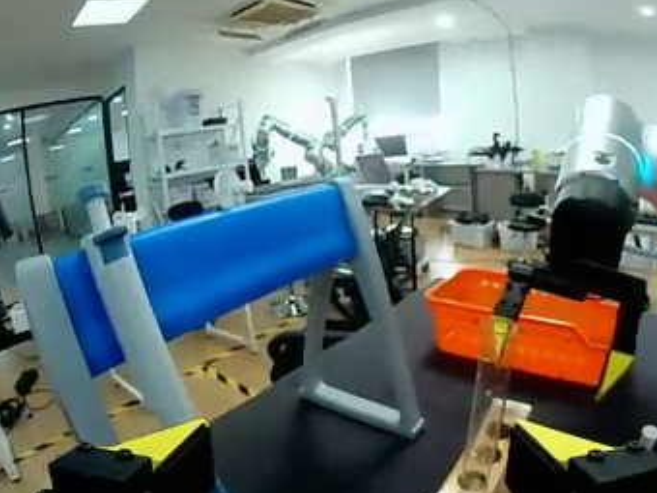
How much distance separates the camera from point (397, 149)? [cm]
about 583.2 cm
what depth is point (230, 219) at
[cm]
about 28.9 cm
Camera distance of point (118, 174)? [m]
about 5.284 m
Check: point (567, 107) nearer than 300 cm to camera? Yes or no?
no
